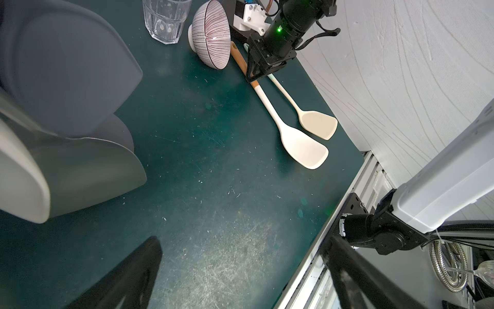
Q1. Where does the wooden handle located at (239,58) sit laterally compared with the fingertips? Report lengths in centimeters.
A1. left by 1.2 cm

Q2. What's the distance from the claw tips to the mint-handled cream spatula located at (318,124)?
A) 40.4 cm
B) 63.0 cm
A2. A

Q3. How far ahead of the fingertips, in the direction they point, is the wooden handle located at (239,58)?
A) 73.9 cm
B) 141.3 cm
C) 38.7 cm
A3. C

Q4. How far is the wooden handle located at (239,58) from the tool's pointing line, up or down, in the wrist camera image?
A) up by 8.4 cm
B) down by 8.4 cm
A4. A

